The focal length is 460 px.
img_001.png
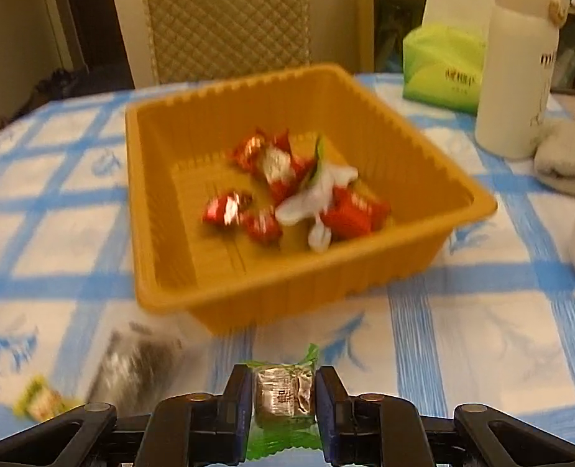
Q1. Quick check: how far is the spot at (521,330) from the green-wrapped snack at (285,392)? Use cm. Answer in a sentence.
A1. A straight line from the spot at (521,330) to the green-wrapped snack at (285,392) would be 21.5 centimetres long.

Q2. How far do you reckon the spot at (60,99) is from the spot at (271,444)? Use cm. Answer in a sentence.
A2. The real-world distance between the spot at (60,99) and the spot at (271,444) is approximately 313.5 centimetres.

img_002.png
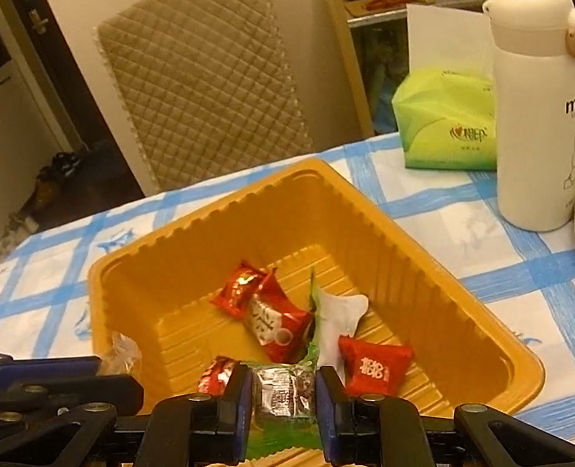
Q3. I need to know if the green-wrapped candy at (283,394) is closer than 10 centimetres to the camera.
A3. no

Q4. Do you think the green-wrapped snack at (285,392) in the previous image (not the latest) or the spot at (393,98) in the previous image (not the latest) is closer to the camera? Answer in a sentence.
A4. Looking at the green-wrapped snack at (285,392) in the previous image (not the latest) and the spot at (393,98) in the previous image (not the latest), what sits nearer the lens is the green-wrapped snack at (285,392) in the previous image (not the latest).

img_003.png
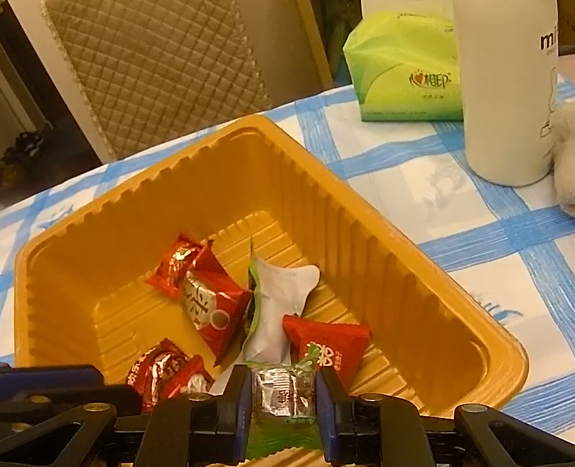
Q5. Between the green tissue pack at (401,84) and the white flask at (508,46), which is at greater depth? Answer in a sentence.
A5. Measured from the camera, the farther of the green tissue pack at (401,84) and the white flask at (508,46) is the green tissue pack.

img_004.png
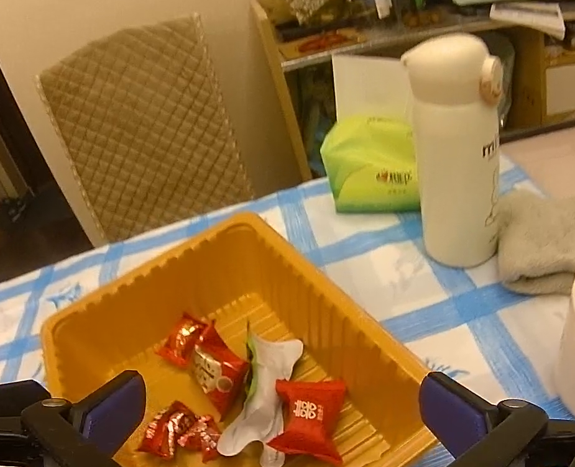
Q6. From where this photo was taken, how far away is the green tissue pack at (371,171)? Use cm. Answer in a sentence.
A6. In this image, the depth of the green tissue pack at (371,171) is roughly 45.3 centimetres.

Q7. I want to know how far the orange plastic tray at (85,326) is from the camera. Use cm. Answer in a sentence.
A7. The estimated depth of the orange plastic tray at (85,326) from the camera is 37.5 centimetres.

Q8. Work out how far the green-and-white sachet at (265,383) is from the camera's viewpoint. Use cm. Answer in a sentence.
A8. The distance between the lens and the green-and-white sachet at (265,383) is 31.1 centimetres.

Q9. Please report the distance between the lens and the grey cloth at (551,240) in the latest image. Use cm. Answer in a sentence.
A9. The camera is separated from the grey cloth at (551,240) in the latest image by 34.8 centimetres.

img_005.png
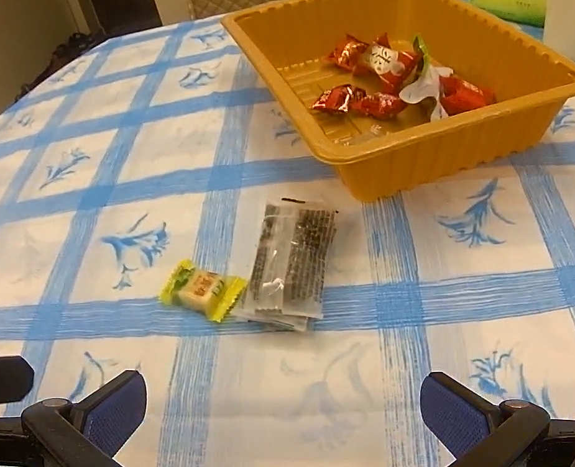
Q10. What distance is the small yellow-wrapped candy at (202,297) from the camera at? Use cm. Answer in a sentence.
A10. From the viewpoint of this photo, the small yellow-wrapped candy at (202,297) is 26.1 centimetres away.

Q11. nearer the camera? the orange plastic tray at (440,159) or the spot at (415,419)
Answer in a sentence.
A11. The nearer to the camera, of the orange plastic tray at (440,159) and the spot at (415,419), is the spot at (415,419).

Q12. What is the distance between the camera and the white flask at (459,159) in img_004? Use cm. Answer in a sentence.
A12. Relative to the camera, the white flask at (459,159) in img_004 sits at a depth of 32.8 centimetres.

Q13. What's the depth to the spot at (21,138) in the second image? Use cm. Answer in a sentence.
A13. The camera is separated from the spot at (21,138) in the second image by 262.3 centimetres.

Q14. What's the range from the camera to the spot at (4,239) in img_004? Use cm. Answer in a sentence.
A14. The distance from the camera to the spot at (4,239) in img_004 is 254.8 centimetres.

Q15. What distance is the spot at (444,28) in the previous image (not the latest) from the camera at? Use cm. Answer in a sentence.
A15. The distance between the lens and the spot at (444,28) in the previous image (not the latest) is 87.2 centimetres.

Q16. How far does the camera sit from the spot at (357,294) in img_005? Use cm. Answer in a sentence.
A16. Seen from the camera, the spot at (357,294) in img_005 lies at a depth of 26.0 centimetres.

